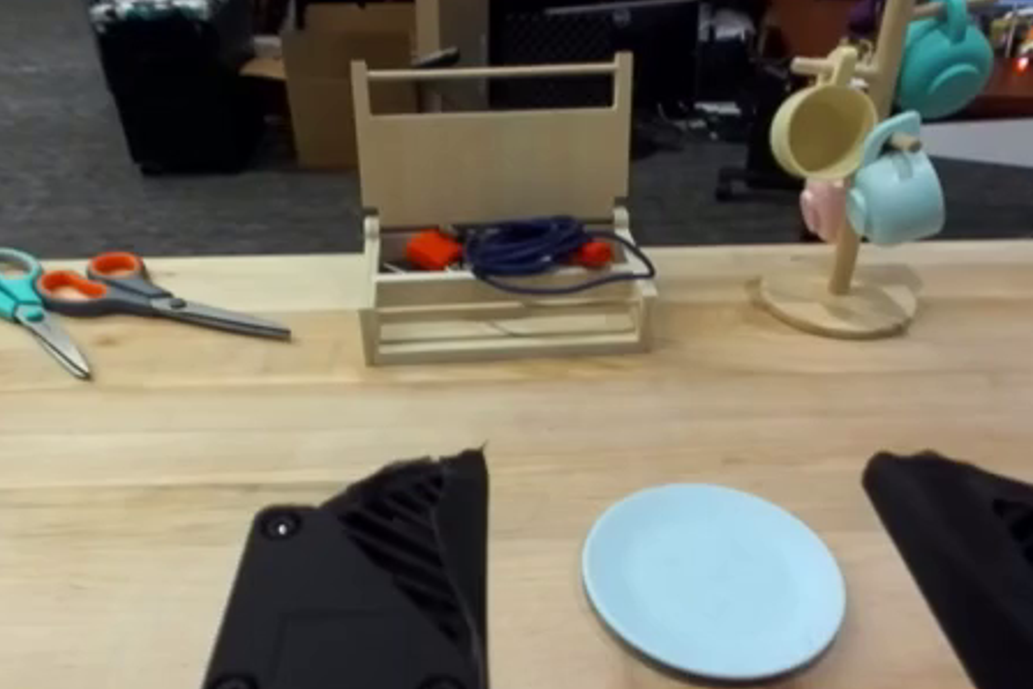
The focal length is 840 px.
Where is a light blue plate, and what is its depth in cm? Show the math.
Pixel: (715, 583)
Edge pixels: (581, 582), (844, 582)
Size in the image = 844 - 581 = 263 px
True size ≈ 11.6 cm
Distance = focal length · true size / size in the image = 840 · 11.6 / 263 = 37.0 cm
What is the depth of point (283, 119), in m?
3.053
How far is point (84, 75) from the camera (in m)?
3.604
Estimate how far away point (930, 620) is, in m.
0.365
